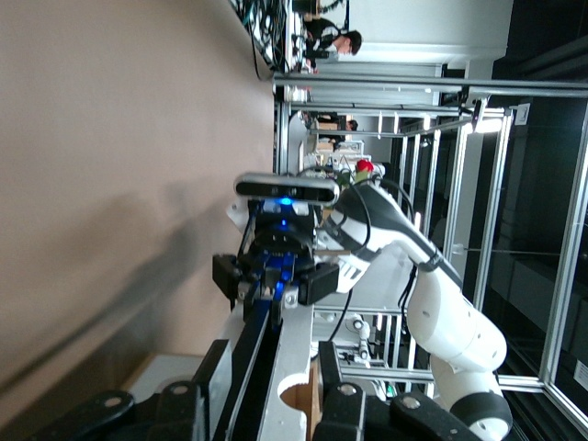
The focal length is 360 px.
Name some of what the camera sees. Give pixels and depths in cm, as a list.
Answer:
- handle (253, 358): 20.4 cm

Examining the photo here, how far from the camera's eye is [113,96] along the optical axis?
1.048 ft

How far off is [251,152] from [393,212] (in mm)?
539

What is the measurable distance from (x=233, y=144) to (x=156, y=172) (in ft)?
1.22

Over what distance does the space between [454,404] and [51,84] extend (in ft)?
2.17

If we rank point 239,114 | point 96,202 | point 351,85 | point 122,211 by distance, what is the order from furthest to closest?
point 351,85 → point 239,114 → point 122,211 → point 96,202

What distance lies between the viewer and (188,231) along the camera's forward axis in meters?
0.53

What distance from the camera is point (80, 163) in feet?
0.92

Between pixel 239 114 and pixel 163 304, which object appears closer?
pixel 163 304

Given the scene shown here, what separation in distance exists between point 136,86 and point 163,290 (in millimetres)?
244

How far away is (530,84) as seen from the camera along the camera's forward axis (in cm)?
125.0

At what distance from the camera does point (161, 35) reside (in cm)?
40.5

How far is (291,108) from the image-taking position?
6.225ft

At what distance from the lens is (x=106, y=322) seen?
328 mm

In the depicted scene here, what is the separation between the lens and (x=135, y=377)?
376 mm

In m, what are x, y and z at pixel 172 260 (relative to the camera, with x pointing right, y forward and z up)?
(-0.167, 0.475, -0.048)

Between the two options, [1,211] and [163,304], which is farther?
[163,304]

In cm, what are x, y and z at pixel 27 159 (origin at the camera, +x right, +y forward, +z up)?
(-17.5, 22.9, 4.2)
